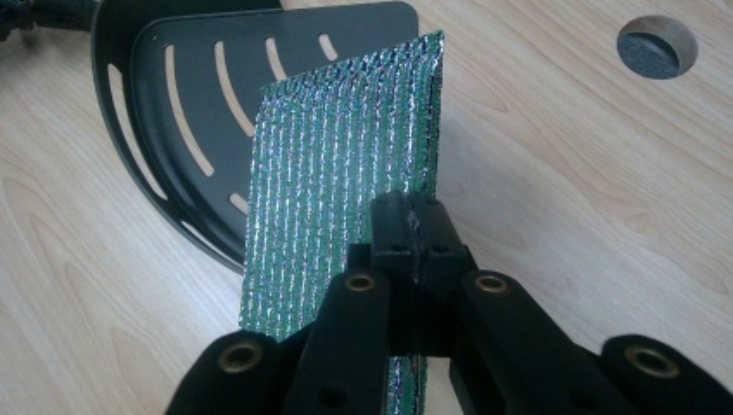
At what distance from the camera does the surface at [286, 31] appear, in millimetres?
roughly 281 millimetres
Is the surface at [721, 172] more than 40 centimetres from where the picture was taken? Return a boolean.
false
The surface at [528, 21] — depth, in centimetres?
roughly 26 centimetres
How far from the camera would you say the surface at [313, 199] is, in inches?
roughly 6 inches
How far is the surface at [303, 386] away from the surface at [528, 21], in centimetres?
roughly 29 centimetres
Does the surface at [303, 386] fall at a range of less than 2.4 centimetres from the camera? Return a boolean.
false
